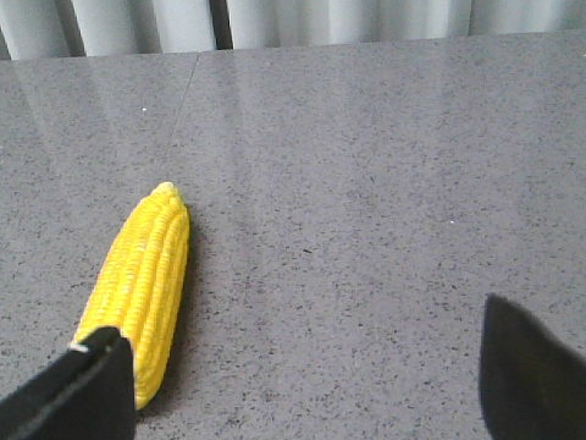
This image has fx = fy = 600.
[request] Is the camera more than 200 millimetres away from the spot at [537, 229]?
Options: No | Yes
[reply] Yes
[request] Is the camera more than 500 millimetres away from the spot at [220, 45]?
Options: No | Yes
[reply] Yes
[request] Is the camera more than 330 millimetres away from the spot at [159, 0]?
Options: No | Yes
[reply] Yes
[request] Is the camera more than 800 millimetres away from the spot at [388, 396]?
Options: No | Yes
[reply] No
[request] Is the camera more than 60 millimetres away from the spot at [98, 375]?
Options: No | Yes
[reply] Yes
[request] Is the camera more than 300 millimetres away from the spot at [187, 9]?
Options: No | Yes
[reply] Yes
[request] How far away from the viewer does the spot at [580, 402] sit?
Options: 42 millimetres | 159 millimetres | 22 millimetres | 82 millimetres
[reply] 82 millimetres
